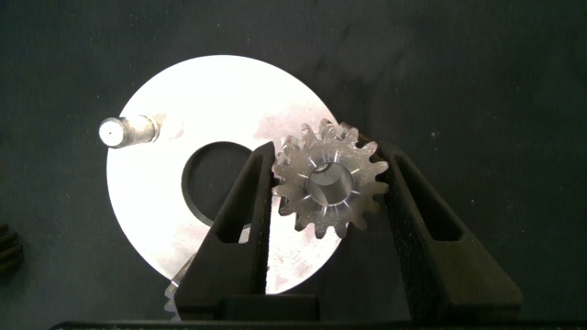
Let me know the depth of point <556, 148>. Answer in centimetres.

about 15 centimetres

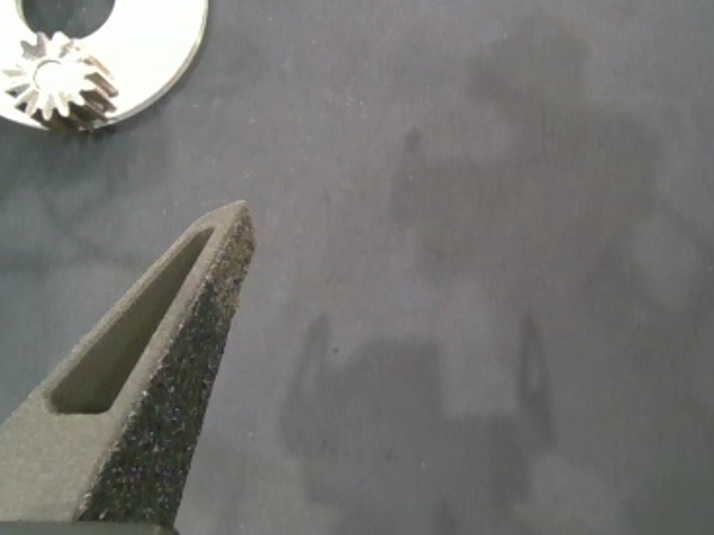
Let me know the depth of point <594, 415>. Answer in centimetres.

about 31 centimetres

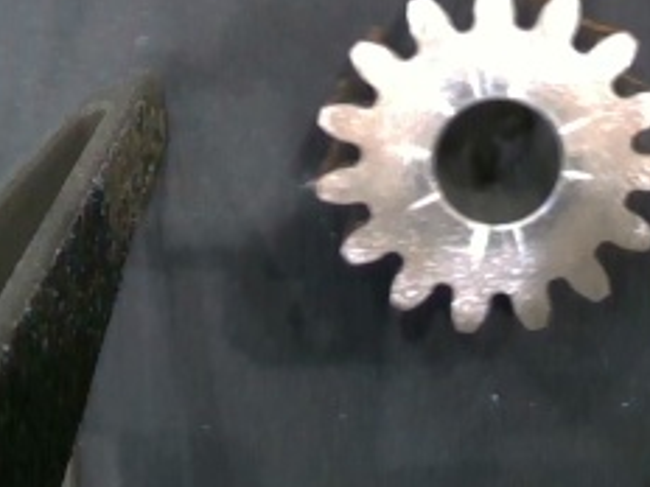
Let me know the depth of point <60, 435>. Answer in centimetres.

about 10 centimetres

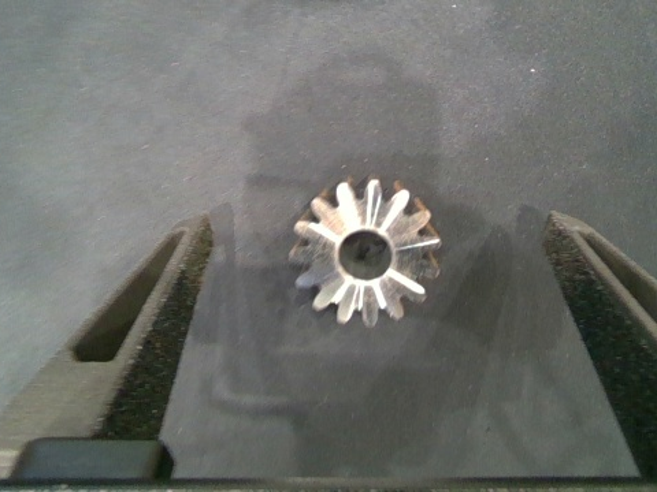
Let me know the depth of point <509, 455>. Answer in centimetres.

about 16 centimetres

